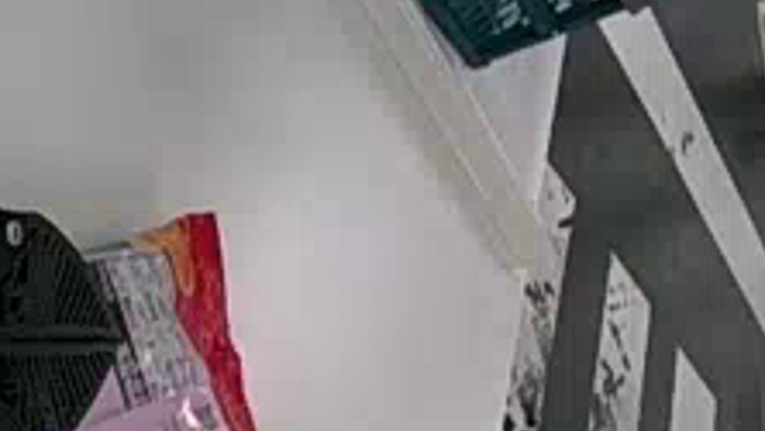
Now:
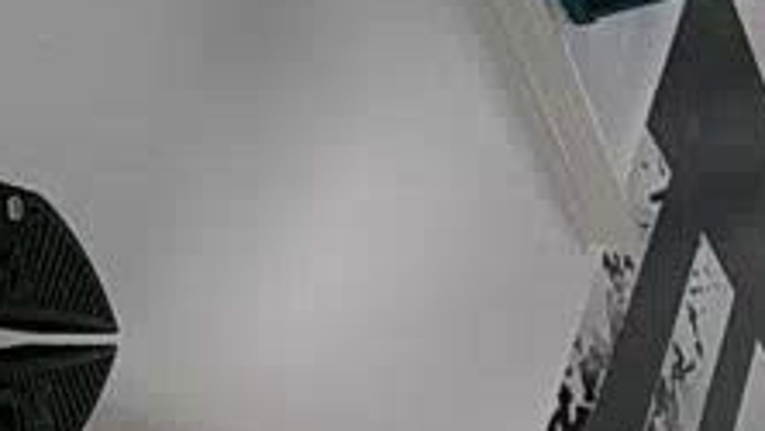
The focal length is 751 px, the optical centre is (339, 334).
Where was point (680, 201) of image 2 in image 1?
[586, 229]
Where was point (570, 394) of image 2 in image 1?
[512, 422]
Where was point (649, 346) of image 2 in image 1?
[579, 366]
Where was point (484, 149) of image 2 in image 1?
[405, 191]
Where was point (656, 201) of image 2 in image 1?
[565, 228]
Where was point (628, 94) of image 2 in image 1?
[528, 135]
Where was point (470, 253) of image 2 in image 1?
[405, 288]
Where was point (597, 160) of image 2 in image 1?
[510, 190]
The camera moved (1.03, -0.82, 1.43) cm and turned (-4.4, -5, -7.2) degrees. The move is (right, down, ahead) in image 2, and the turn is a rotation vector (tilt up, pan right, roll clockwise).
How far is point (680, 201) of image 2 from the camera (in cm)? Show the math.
In image 1: (586, 229)
Lens distortion: small
With the camera's turn undone = (586, 229) rotated by (4.4, 5, 7.2) degrees = (680, 203)
Disparity in y = 203 - 201 = 2 px, too small to triangulate
Depth: about 246.0 cm
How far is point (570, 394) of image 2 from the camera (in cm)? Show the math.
In image 1: (512, 422)
Lens distortion: small
With the camera's turn undone = (512, 422) rotated by (4.4, 5, 7.2) degrees = (572, 391)
Disparity in y = 391 - 394 = -3 px, too small to triangulate
Depth: about 203.1 cm
